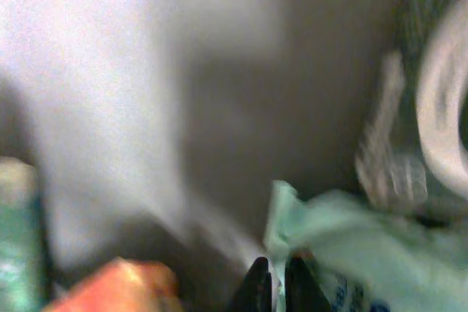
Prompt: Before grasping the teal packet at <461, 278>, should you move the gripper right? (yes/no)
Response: Yes.

